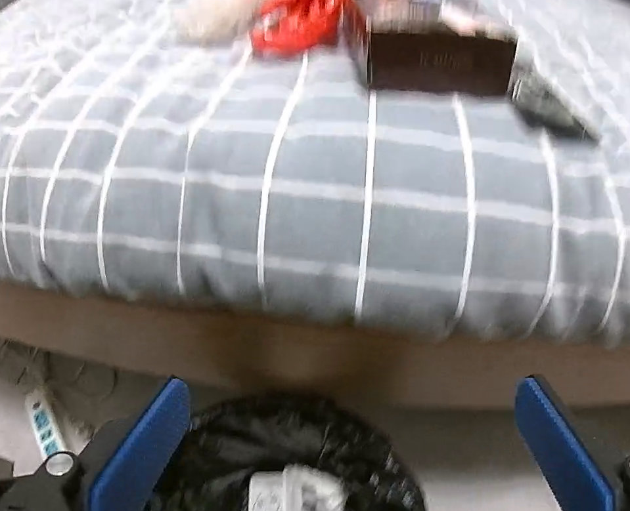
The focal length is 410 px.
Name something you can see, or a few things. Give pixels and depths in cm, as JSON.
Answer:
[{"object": "power strip", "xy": [45, 422], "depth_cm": 58.5}, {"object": "red wrapper", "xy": [304, 6], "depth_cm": 28.8}, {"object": "bin", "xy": [399, 471], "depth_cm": 33.3}]

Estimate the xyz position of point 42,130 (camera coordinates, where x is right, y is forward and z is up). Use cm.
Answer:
(-19.2, 22.6, 8.7)

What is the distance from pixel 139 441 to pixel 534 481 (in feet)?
2.24

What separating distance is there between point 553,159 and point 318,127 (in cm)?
13.1

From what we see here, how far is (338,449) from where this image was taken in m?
0.40

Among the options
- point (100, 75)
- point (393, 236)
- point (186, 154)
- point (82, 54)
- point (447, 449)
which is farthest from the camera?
point (447, 449)

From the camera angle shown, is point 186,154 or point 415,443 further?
point 415,443

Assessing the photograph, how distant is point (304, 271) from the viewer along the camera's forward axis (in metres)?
0.20

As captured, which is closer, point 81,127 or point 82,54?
point 81,127

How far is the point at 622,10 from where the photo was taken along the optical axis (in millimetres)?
557

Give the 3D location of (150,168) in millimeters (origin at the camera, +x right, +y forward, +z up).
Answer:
(-91, 207, 48)

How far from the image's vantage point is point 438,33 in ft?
0.63

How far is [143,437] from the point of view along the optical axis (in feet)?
0.27

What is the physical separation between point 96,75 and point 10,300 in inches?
9.72

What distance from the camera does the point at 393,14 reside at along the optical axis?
0.663 feet

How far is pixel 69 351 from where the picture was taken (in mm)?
409

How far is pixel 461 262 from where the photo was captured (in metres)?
0.18

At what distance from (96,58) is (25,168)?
0.430 feet
